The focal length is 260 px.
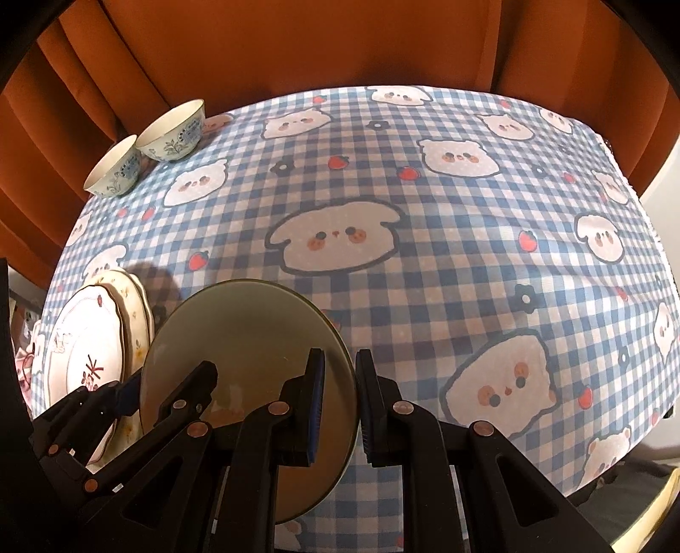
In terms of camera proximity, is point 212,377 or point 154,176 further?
point 154,176

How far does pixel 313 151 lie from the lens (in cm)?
27.9

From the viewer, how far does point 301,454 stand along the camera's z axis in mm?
62

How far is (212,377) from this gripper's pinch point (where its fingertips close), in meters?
0.074

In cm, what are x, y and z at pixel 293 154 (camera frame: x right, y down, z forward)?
(-5.4, -16.5, 28.1)

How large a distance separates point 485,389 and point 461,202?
174mm

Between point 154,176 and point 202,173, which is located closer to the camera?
point 202,173

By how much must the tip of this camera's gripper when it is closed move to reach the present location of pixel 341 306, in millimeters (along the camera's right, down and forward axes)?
(1, -26, 67)

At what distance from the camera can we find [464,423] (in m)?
0.151

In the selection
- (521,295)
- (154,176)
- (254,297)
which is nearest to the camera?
(254,297)

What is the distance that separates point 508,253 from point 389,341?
5.45 inches

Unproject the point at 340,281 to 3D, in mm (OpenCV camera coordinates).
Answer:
(1, -8, 204)

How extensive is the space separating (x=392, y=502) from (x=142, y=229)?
393mm

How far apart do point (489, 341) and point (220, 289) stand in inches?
7.30

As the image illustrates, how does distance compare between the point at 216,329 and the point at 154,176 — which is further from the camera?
the point at 154,176

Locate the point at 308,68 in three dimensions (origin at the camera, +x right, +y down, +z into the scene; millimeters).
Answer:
(-49, -371, 316)

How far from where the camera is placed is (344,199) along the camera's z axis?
9.45 inches

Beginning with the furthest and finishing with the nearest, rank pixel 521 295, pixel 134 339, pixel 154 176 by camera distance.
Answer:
pixel 154 176, pixel 521 295, pixel 134 339

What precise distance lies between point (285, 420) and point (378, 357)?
0.381ft

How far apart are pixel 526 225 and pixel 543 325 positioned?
10.6 cm

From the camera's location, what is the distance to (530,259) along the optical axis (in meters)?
0.195

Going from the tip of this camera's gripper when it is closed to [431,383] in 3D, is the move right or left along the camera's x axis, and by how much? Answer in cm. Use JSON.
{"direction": "right", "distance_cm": 6.3}

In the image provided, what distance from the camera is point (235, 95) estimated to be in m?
0.346

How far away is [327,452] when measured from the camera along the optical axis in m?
0.092

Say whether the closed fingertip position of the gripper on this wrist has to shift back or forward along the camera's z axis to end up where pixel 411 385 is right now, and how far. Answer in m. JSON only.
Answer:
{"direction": "forward", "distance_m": 0.038}

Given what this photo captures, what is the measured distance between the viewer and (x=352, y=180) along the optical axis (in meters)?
0.251

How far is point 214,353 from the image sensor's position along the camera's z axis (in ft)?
0.443
